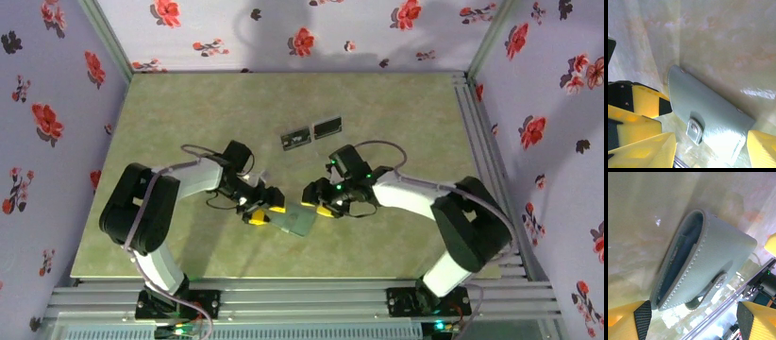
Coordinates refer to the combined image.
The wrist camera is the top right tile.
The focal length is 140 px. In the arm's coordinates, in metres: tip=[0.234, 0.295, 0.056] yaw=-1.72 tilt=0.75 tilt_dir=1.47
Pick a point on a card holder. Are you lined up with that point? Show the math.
Card holder: at (711, 109)
Going straight down, the gripper lands at: (735, 115)
Offset right in the image: about -0.021 m
Offset up in the image: about 0.000 m
Image right, in the arm's axes = (cos(yaw), sin(yaw)) = (cos(-1.72), sin(-1.72)) = (-0.149, -0.989)
Image up, in the arm's axes = (-sin(yaw), cos(yaw)) = (0.989, -0.149)
Move = offset right * image right + offset up * image up = -0.021 * (-0.149, -0.989) + 0.000 * (0.989, -0.149) = (0.003, 0.021) m
New position = tip + move = (0.234, 0.295) + (0.003, 0.021) = (0.237, 0.316) m
Distance to move = sqrt(0.003^2 + 0.021^2) = 0.021 m
Lined up (within 0.02 m)? 0.021 >= 0.02, so no
